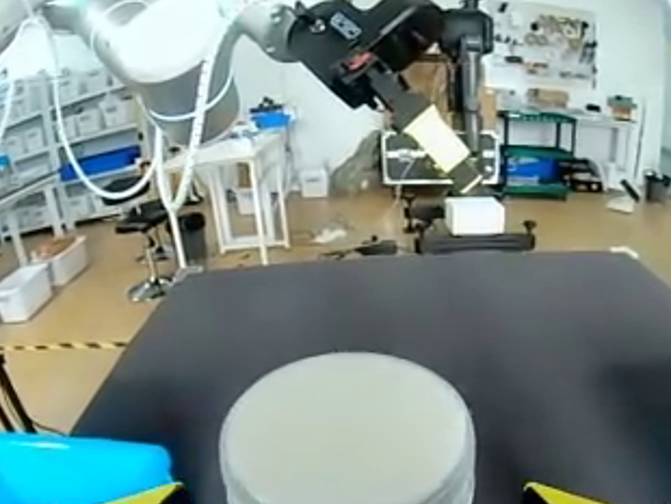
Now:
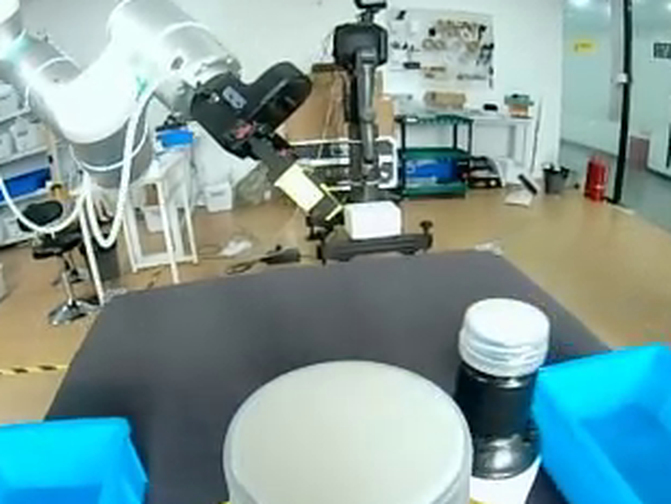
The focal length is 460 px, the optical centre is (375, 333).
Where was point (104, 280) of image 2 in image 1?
[189, 259]
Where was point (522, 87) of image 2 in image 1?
[625, 89]
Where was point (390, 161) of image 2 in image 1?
[493, 156]
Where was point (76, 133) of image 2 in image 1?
[140, 71]
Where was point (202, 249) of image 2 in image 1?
[294, 235]
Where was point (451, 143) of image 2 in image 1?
[553, 143]
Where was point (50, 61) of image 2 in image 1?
[119, 3]
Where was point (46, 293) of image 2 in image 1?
[129, 268]
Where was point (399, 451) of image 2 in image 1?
moved
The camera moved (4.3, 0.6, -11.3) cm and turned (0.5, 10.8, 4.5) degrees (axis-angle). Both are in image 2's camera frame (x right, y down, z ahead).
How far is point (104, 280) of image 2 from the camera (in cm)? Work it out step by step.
In image 1: (189, 259)
Lens distortion: too large to triangulate
Estimated depth ≈ 248.0 cm
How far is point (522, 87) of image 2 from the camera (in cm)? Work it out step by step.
In image 1: (625, 89)
Lens distortion: too large to triangulate
Estimated depth ≈ 412.5 cm
